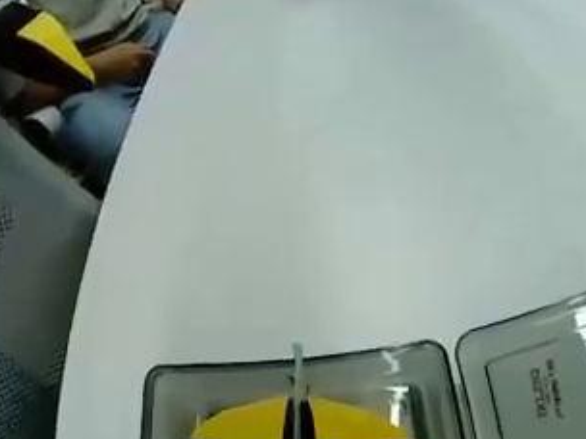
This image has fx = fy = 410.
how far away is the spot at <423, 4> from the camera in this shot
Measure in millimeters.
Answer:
about 437 mm
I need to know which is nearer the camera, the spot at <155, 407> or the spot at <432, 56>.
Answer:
the spot at <155, 407>
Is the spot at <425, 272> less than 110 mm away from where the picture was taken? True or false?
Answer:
false
